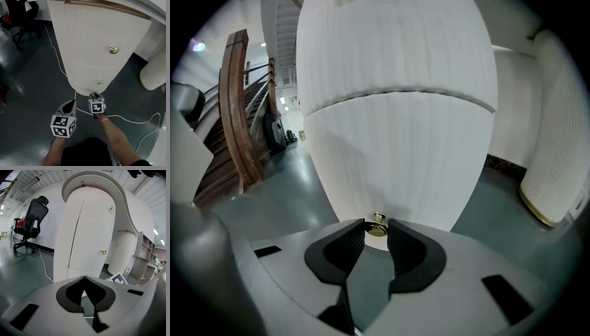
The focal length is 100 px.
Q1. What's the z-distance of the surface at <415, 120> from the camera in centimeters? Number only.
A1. 6.1

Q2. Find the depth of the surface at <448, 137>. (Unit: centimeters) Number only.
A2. 6.2

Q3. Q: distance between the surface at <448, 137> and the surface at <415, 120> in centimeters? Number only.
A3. 2.8

